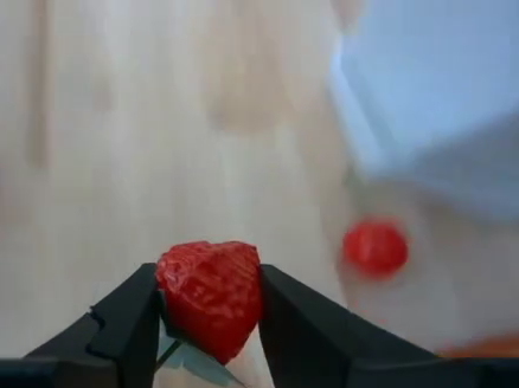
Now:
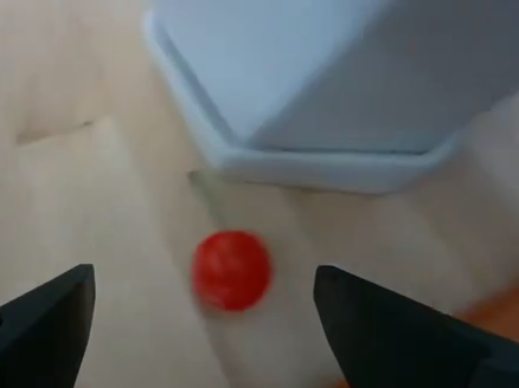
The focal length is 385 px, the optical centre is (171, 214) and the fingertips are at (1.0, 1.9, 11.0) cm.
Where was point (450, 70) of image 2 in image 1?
out of view
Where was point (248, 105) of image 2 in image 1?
[420, 130]
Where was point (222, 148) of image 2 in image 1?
[384, 158]
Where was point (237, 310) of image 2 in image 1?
[376, 281]
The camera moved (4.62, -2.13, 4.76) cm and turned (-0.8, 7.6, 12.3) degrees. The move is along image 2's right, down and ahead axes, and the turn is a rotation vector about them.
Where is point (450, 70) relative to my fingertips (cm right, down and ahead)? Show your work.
In image 1: out of view, so can't triangulate
Depth by eye ≈ 9.2 cm
Right of the camera = (x - centre x) · depth / focal length = (450 - 171) · 9.2 / 385 = 6.7 cm
Down from the camera = (y - centre y) · depth / focal length = (70 - 214) · 9.2 / 385 = -3.4 cm
From the fingertips = (right, down, depth) - fingertips = (6.7, -3.4, 9.2) - (1.0, 1.9, 11.0) = (5.7, -5.3, -1.8) cm
Would closing now pinch that exact spot? no
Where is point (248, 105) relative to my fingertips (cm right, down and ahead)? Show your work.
In image 1: (420, 130)
Lens distortion: small
With the camera's turn undone = (420, 130) rotated by (0.8, -7.6, -12.3) degrees = (332, 88)
Disparity in x = 332 - 248 = 84 px
Pixels from centre = 332 - 171 = 161 px
Depth = (focal length · move right - pixels from centre · move ahead) / disparity = (385 · 4.62 - 161 · 4.76) / 84 = (1778.7 - 766.36) / 84 = 1012.34 / 84 = 12.1 cm
Right of the camera = (x - centre x) · depth / focal length = (248 - 171) · 12.1 / 385 = 2.4 cm
Down from the camera = (y - centre y) · depth / focal length = (105 - 214) · 12.1 / 385 = -3.4 cm
From the fingertips = (right, down, depth) - fingertips = (2.4, -3.4, 12.1) - (1.0, 1.9, 11.0) = (1.4, -5.3, 1.1) cm
Would closing now pinch that exact spot? no
